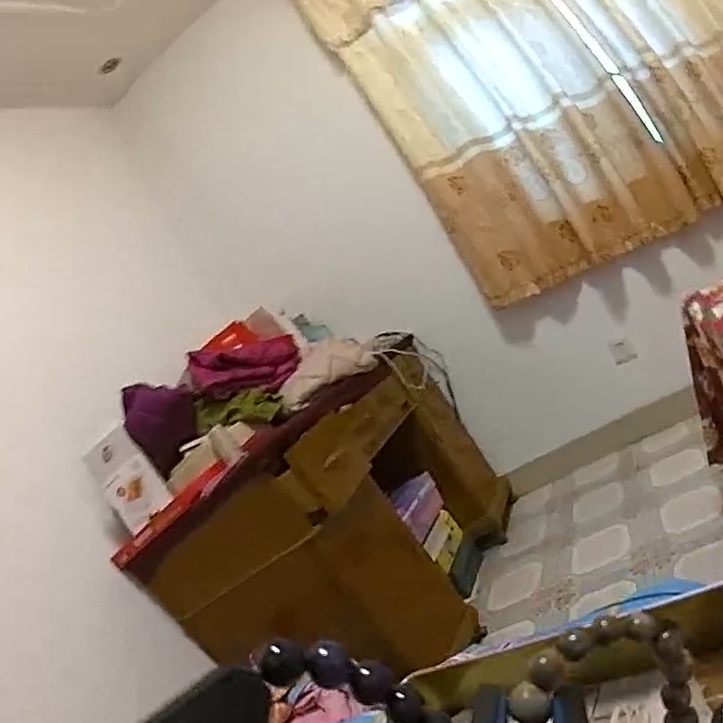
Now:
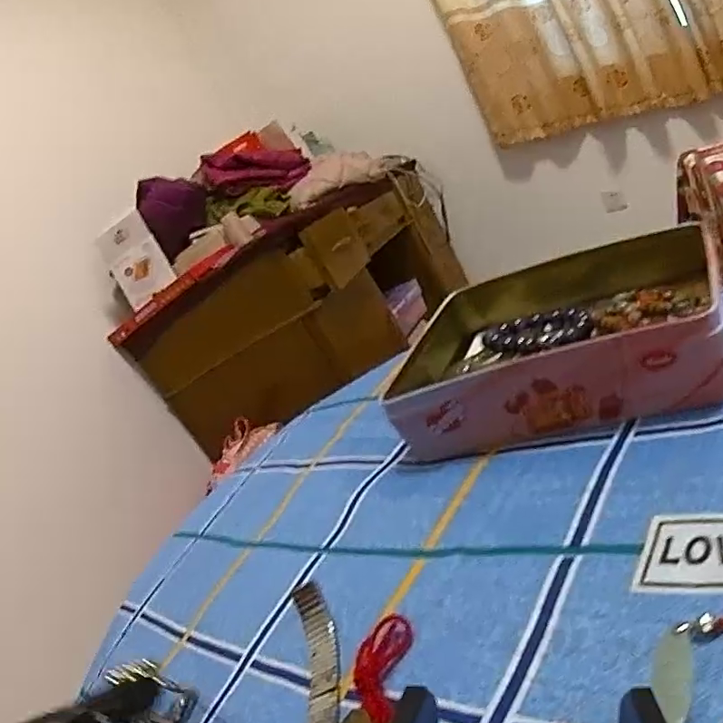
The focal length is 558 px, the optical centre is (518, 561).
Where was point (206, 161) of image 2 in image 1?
[193, 358]
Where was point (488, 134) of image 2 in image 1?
[481, 297]
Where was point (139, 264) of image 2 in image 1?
[130, 483]
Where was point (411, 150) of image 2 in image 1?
[406, 324]
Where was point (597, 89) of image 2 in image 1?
[584, 230]
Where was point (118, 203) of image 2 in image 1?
[108, 408]
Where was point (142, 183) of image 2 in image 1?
[126, 391]
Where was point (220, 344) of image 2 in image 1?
[224, 572]
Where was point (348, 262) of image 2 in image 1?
[344, 478]
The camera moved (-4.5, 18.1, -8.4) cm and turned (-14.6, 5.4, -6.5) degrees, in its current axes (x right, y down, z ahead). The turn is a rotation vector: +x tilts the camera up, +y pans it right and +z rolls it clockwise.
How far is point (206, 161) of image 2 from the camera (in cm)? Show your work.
Match in image 1: (193, 358)
Lens distortion: too large to triangulate
Estimated depth ≈ 113.5 cm
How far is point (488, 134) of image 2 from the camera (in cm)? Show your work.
Match in image 1: (481, 297)
Lens distortion: too large to triangulate
Estimated depth ≈ 161.5 cm
